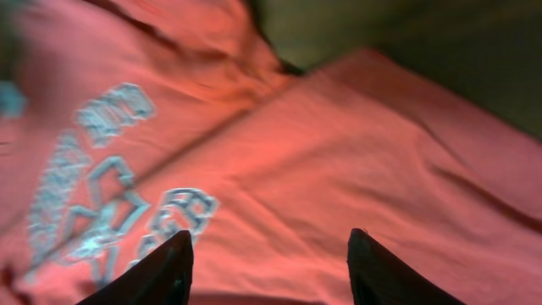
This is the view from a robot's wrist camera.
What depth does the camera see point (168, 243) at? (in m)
0.081m.
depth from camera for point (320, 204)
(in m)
0.210m.
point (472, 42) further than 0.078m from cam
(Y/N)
Y.
